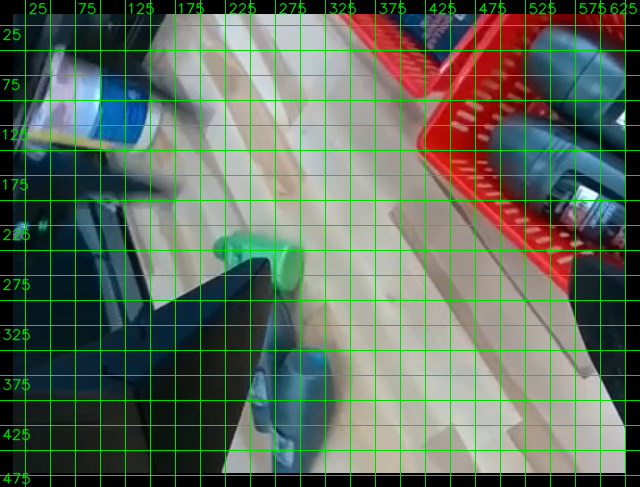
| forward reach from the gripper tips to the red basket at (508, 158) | 14.2 cm |
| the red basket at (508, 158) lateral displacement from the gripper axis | right: 5.1 cm |
